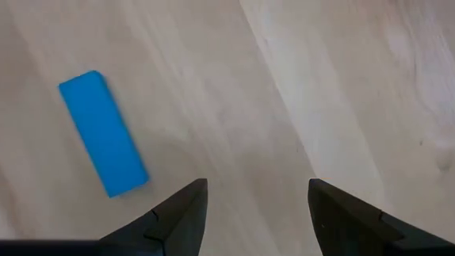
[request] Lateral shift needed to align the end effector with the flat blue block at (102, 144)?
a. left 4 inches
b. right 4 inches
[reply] a. left 4 inches
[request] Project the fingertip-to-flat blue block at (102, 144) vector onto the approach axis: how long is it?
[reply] 2 inches.
